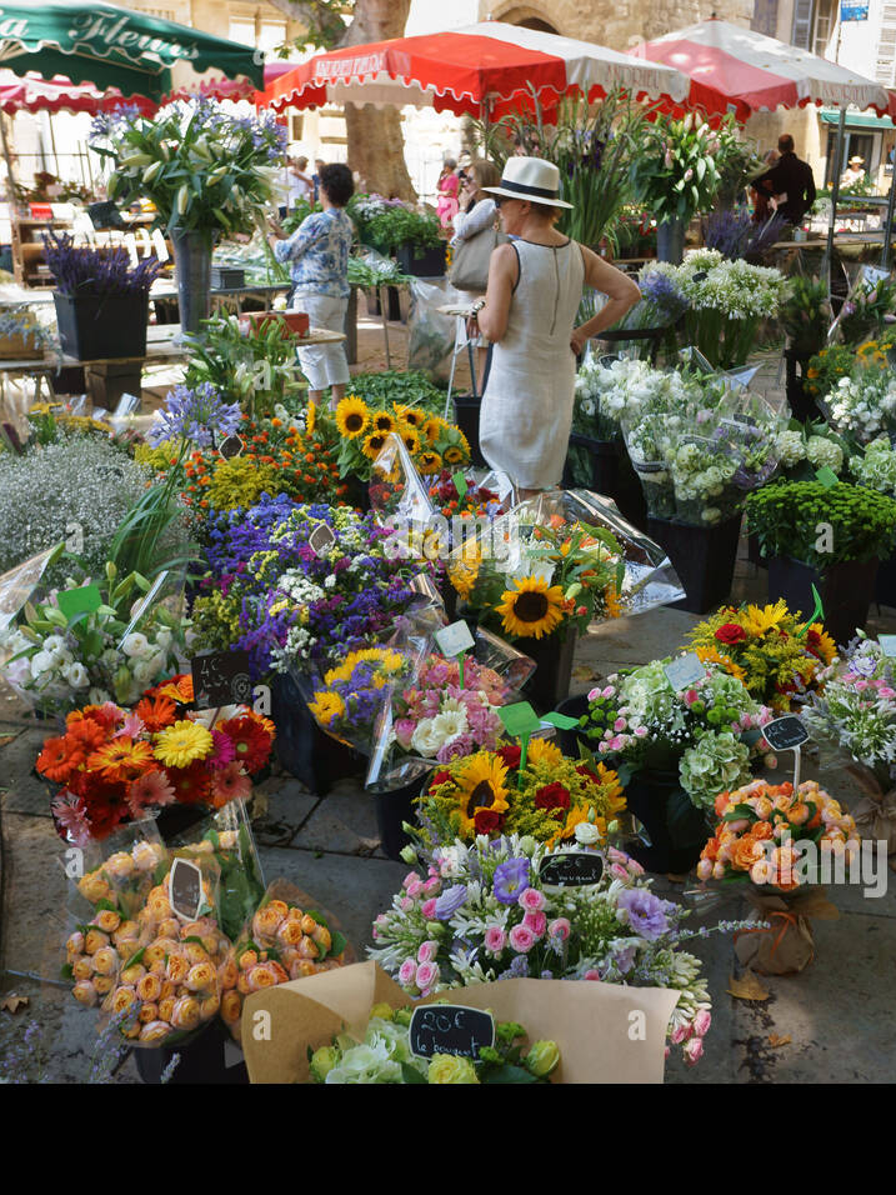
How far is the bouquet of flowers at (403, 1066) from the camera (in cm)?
150.5
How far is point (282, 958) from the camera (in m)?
2.064
